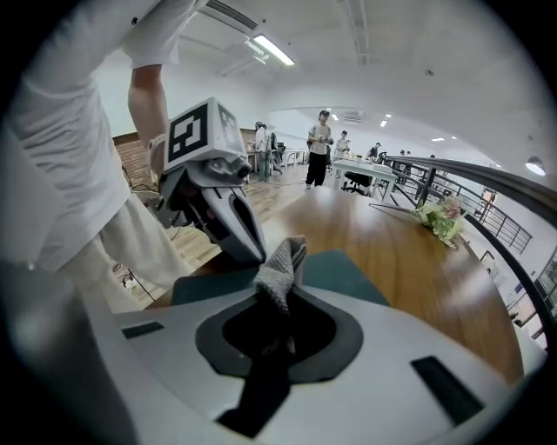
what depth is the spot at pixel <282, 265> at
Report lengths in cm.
Somewhere near 10 cm.

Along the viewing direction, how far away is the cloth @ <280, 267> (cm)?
10 cm or so.

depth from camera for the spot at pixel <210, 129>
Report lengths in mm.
94 mm.

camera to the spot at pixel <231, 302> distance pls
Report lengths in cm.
The depth is 7 cm.

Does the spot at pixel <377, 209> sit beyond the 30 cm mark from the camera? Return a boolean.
True

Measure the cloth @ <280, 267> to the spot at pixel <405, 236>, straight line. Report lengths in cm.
About 31 cm.

